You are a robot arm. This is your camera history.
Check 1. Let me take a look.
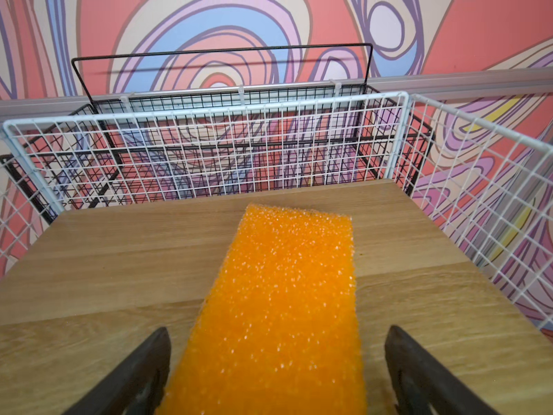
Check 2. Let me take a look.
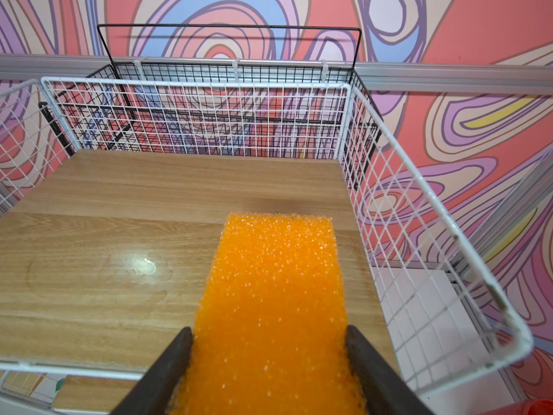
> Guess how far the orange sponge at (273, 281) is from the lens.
about 11.6cm
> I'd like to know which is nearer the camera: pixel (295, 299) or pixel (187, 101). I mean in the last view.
pixel (295, 299)
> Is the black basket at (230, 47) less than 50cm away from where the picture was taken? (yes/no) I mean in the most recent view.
yes
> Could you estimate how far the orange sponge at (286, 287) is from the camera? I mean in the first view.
about 11.1cm
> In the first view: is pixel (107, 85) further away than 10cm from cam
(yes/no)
yes
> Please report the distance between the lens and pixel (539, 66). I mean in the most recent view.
about 36.1cm
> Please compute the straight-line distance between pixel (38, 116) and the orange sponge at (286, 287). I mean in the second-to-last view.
about 39.6cm
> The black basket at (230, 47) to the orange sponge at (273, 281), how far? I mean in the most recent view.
about 38.4cm
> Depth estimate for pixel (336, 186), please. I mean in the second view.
about 22.5cm
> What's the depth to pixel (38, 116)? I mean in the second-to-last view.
about 29.9cm
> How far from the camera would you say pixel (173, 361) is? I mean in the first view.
about 10.6cm
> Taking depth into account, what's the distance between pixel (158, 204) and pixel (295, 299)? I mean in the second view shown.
about 14.9cm
